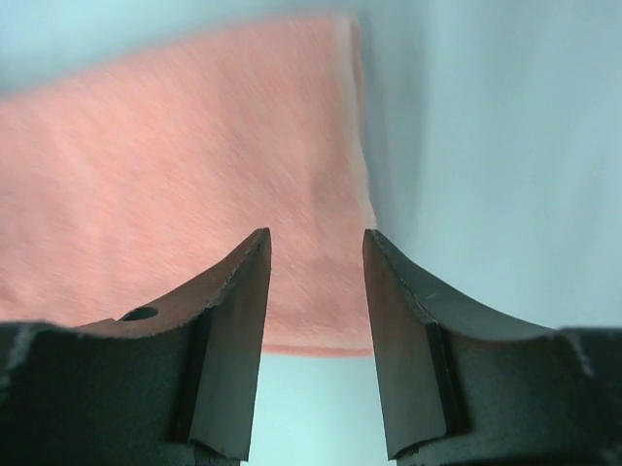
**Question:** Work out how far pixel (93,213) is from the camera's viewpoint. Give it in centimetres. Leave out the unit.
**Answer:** 24.0

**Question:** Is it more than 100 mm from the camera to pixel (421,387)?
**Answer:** No

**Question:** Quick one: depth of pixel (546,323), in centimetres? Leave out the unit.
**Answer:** 18.7

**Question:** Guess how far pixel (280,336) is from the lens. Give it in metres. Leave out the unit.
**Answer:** 0.232

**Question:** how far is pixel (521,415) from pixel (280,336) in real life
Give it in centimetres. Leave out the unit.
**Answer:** 20.0

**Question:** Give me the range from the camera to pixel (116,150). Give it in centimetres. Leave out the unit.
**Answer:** 22.5

